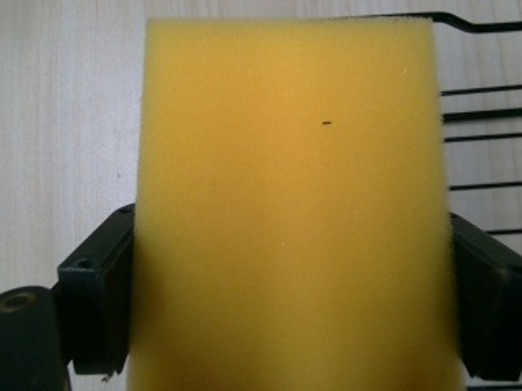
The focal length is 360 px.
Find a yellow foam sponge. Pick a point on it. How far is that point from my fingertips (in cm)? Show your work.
Where the fingertips would meet: pixel (273, 215), depth ≈ 11.2 cm
Yellow foam sponge: pixel (292, 276), depth ≈ 6.5 cm
Forward = object depth - fingertip depth = 6.5 - 11.2 = -4.7 cm
Right of the fingertips ≈ 0.0 cm
Down from the fingertips ≈ 0.8 cm
Distance = √(forward² + right² + down²) = √((-4.7)² + 0.0² + 0.8²) = 4.8 cm
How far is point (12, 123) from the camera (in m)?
0.179
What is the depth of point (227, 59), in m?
0.071
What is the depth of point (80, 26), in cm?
18.1
